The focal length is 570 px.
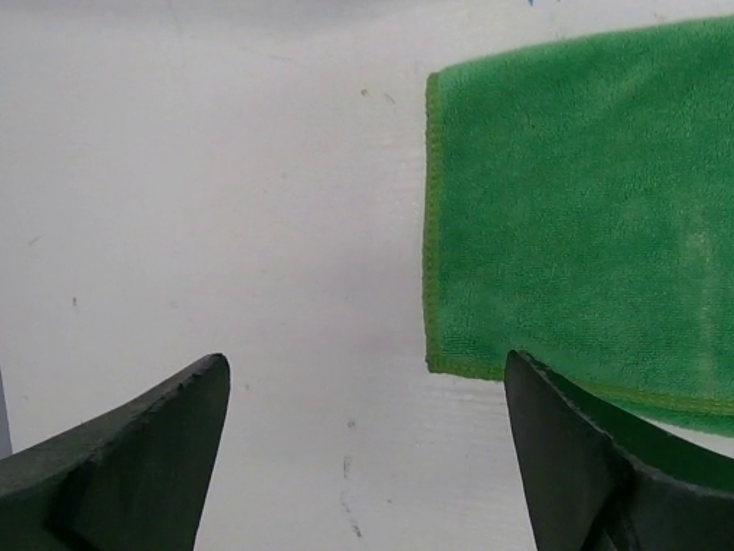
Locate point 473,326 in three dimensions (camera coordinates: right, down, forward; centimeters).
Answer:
(4.5, 2.1, 23.7)

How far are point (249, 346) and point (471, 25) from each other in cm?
18.5

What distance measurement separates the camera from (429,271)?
24.4 cm

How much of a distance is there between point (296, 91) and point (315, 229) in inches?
2.53

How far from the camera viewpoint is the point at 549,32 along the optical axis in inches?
8.29

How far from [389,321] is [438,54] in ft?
0.384

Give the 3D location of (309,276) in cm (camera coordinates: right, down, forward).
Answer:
(-2.7, 0.1, 27.1)

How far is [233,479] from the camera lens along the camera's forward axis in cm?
30.9

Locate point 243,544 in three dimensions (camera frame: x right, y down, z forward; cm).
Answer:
(-6.7, 14.7, 31.2)

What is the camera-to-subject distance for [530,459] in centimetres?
12.2

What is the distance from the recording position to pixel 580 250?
213 mm

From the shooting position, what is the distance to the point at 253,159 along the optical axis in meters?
0.277

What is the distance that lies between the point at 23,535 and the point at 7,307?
1.191 feet

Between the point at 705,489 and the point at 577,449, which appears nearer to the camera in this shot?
the point at 705,489

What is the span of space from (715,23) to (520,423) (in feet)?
0.520

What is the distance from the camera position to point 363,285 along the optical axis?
0.260 m

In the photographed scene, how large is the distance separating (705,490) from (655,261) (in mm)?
160

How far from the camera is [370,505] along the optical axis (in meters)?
0.273

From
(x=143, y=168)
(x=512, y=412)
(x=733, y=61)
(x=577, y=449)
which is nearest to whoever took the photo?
(x=577, y=449)

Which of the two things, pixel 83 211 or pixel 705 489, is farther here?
pixel 83 211

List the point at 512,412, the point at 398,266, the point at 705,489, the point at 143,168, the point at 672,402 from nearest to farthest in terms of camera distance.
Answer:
the point at 705,489, the point at 512,412, the point at 672,402, the point at 398,266, the point at 143,168

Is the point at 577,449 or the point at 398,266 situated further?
the point at 398,266

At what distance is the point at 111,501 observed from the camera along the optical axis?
0.287 feet
